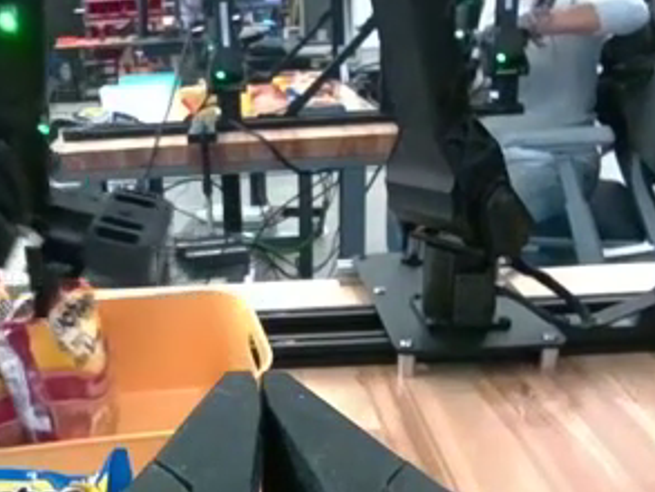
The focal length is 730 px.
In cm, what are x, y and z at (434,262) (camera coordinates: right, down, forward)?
(7.9, 1.3, 58.1)

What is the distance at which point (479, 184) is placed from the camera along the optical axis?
535mm

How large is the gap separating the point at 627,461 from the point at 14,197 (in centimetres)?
38.6

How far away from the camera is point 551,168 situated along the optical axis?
193.4cm

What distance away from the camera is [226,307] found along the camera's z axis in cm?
48.9

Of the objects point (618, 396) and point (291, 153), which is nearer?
point (618, 396)

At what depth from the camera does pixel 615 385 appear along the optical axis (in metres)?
0.552

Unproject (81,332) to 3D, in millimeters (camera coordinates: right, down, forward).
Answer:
(-145, 51, 410)

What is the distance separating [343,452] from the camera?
7.7 centimetres

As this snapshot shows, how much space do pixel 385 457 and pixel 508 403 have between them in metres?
0.471

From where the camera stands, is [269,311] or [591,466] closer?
[591,466]

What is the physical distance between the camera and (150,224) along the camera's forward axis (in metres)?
0.359

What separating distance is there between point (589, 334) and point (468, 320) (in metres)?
0.090

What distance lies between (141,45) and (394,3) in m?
2.555

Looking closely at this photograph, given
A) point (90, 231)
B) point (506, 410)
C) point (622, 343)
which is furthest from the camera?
point (622, 343)

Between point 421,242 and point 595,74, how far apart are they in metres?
1.536

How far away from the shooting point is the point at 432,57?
49.4 centimetres

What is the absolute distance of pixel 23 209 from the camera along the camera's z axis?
334 millimetres

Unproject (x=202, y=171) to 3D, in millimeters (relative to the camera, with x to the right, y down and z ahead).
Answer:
(-267, -158, 1518)

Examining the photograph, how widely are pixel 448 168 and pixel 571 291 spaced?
0.216 metres

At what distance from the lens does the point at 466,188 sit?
0.528 metres

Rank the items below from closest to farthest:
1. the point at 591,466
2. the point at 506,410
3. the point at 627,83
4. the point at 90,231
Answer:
1. the point at 90,231
2. the point at 591,466
3. the point at 506,410
4. the point at 627,83

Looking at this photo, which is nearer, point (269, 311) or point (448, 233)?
point (448, 233)
